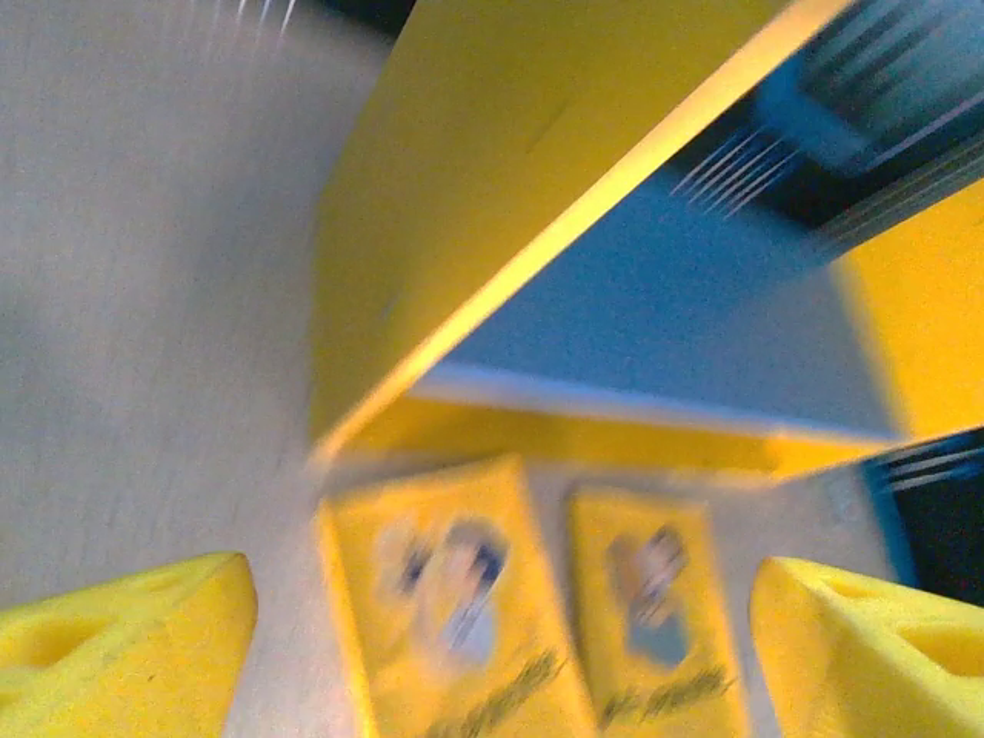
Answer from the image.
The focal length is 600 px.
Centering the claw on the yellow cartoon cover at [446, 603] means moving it 34 mm to the left and 231 mm down.
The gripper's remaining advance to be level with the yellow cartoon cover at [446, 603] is 200 mm.
